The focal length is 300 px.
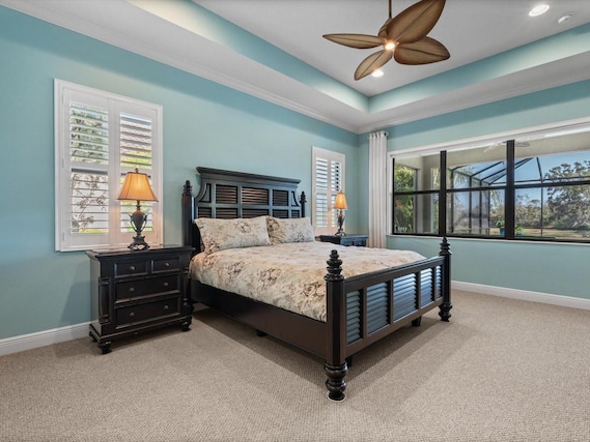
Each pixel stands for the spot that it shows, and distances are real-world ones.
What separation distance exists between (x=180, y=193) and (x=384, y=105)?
352cm

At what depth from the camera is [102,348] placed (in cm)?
241

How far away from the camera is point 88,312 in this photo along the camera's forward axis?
9.28 ft

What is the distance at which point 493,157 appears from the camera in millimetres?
4575

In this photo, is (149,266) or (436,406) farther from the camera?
(149,266)

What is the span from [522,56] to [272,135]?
3261 millimetres

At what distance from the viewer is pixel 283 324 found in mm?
2214

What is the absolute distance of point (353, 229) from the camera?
19.4 feet

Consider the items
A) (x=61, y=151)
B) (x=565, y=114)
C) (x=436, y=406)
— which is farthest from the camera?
(x=565, y=114)

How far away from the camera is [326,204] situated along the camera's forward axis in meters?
5.39

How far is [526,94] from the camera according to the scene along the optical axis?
4.06 metres

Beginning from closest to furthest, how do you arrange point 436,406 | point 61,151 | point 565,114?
point 436,406 → point 61,151 → point 565,114

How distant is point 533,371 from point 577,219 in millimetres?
2865

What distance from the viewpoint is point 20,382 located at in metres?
1.98

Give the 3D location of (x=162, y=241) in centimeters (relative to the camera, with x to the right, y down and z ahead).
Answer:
(-149, 23, 333)

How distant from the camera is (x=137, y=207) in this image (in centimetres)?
285

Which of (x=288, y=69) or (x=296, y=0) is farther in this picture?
(x=288, y=69)

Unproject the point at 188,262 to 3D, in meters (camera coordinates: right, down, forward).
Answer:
(-1.05, 0.41, 2.94)

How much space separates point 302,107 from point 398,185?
231cm

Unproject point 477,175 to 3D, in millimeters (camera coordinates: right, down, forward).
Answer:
(2875, -719, 4715)

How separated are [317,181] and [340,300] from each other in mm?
3558

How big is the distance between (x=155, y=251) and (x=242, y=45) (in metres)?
2.39

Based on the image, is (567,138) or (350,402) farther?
(567,138)
